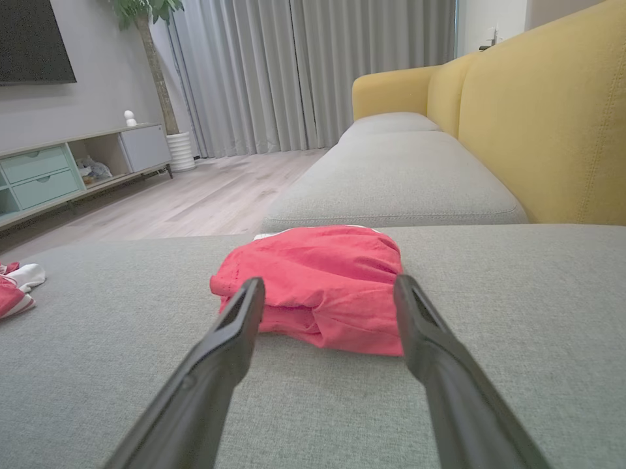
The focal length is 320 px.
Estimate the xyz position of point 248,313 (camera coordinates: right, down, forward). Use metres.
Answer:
(-0.018, 0.022, 0.090)

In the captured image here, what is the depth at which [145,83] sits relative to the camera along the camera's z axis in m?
3.351

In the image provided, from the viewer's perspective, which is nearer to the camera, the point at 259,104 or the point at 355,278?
the point at 355,278

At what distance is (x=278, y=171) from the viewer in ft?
9.429

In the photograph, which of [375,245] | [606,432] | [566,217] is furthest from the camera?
[566,217]

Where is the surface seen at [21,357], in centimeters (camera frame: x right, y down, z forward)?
(-27.0, 11.3, 28.7)

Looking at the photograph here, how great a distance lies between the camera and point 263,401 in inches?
8.25

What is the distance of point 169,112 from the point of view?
3335mm

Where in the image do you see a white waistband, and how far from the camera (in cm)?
(31,275), 41.9 cm

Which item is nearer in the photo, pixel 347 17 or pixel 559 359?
pixel 559 359

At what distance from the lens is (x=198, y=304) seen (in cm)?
32.0

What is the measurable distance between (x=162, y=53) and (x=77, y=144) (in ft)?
5.542

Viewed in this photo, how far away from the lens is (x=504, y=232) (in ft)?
1.356

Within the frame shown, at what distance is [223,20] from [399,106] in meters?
2.223

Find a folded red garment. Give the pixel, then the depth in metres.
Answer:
(324, 286), 0.223 metres

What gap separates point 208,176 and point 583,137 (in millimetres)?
2894

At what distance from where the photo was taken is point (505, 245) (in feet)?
1.206

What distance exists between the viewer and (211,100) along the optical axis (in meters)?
3.900

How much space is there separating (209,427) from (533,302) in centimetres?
29.2
